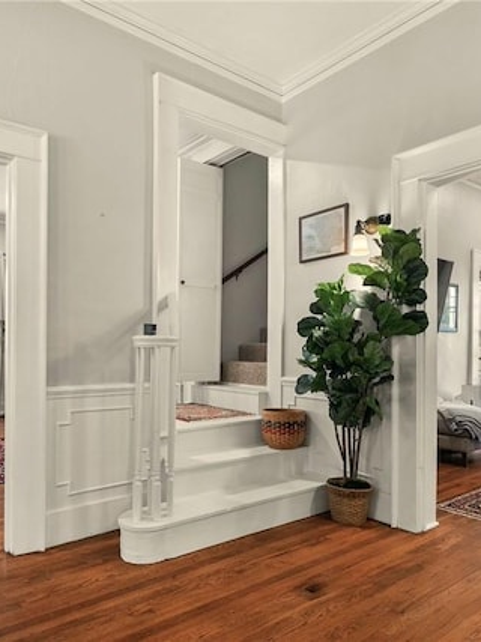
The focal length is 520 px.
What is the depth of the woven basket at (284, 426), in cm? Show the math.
Opposite edges: (260, 428), (307, 428)
Real size: about 32.9 cm
Size in the image = 307 - 260 = 47 px
Depth = focal length * real size / size in the image = 520 * 32.9 / 47 = 364.0 cm
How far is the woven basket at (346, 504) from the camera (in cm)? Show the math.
Opposite edges: (348, 478), (348, 525)
Real size: about 28.8 cm
Size in the image = 525 - 478 = 47 px
Depth = focal length * real size / size in the image = 520 * 28.8 / 47 = 318.6 cm
